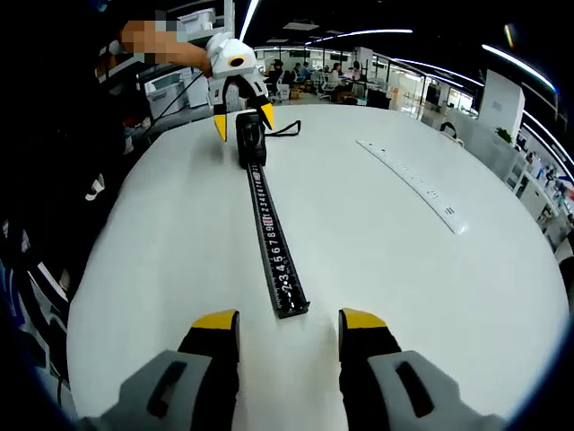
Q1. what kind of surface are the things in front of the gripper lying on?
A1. they're on a smooth white tabletop.

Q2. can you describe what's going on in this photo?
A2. a black tape measure is stretched out across a white table, with a second white gripper with yellow tips at its far end. a white ruler lies off to the right, and the near gripper's yellow-tipped fingers show at the bottom. behind the table is an office with people sitting at desks under bright strip lights.

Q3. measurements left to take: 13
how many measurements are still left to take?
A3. there are 13 measurements left to take.

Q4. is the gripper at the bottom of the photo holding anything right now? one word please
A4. no

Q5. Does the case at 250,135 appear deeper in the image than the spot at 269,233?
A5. yes

